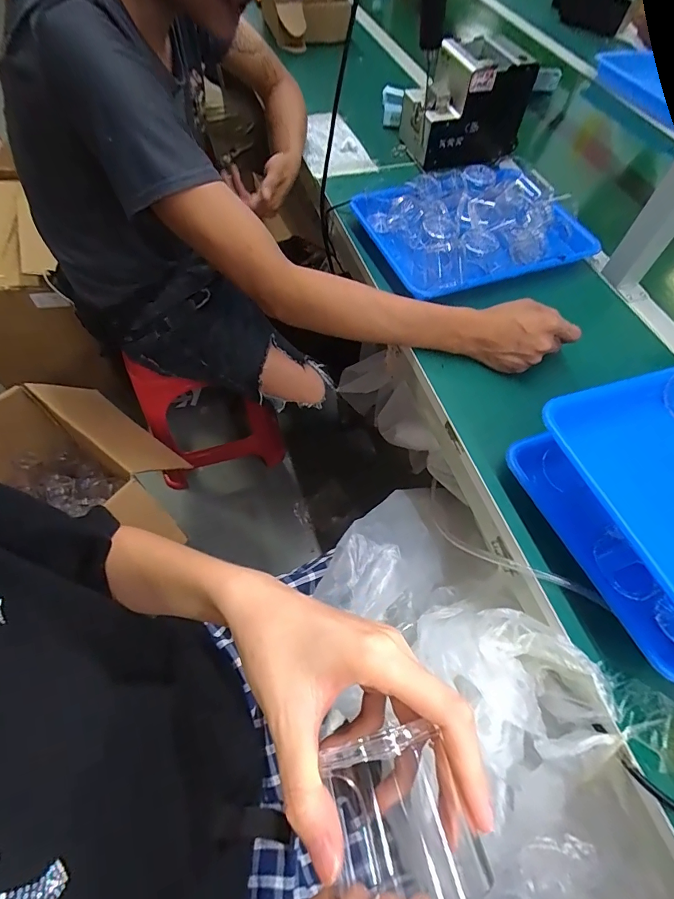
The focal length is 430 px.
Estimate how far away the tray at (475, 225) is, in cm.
67.3
